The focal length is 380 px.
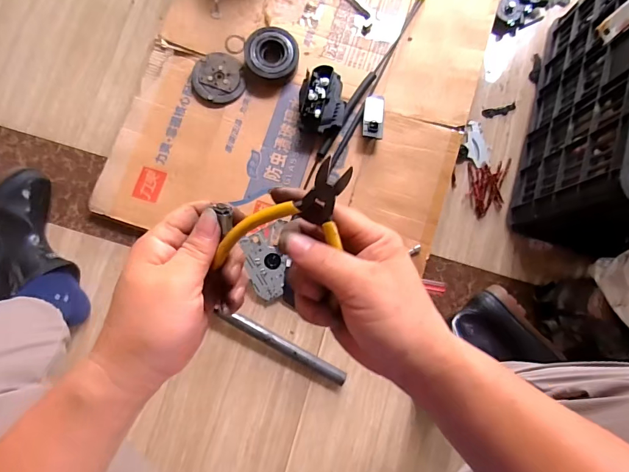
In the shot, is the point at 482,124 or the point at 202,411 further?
the point at 482,124

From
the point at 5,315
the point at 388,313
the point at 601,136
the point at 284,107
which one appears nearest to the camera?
the point at 388,313

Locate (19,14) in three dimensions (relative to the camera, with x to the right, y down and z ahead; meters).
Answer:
(-0.613, -0.461, 0.800)

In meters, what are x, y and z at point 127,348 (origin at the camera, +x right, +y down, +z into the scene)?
(-0.109, 0.065, 0.224)

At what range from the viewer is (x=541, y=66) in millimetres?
798

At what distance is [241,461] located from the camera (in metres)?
0.685

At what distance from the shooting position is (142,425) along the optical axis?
683 mm

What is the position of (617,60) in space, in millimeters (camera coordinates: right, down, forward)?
(462, -268, 587)

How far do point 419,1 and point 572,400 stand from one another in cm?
78.2

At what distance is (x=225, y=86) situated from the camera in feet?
2.476

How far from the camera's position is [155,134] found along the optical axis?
74.4 centimetres

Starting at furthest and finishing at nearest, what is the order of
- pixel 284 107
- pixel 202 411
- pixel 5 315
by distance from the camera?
pixel 284 107 → pixel 202 411 → pixel 5 315

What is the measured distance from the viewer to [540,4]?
812 mm

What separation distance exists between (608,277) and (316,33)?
0.687 m

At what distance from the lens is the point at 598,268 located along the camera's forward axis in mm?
625

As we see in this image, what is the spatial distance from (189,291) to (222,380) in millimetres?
521

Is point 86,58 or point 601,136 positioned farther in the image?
point 86,58

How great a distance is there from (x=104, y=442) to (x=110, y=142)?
2.177 ft

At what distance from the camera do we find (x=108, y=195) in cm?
71.1

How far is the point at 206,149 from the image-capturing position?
74.5 centimetres

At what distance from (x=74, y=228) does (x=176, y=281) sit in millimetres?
623

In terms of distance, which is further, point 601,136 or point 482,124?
point 482,124

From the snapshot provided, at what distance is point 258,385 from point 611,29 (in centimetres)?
72.3
